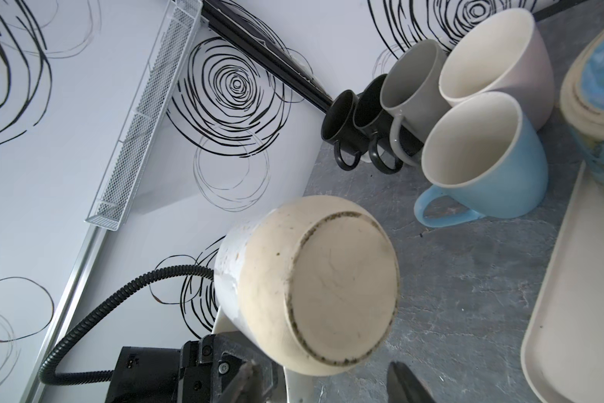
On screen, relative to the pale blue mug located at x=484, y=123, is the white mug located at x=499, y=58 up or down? up
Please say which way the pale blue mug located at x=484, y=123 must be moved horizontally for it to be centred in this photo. left
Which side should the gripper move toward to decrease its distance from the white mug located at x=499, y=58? right
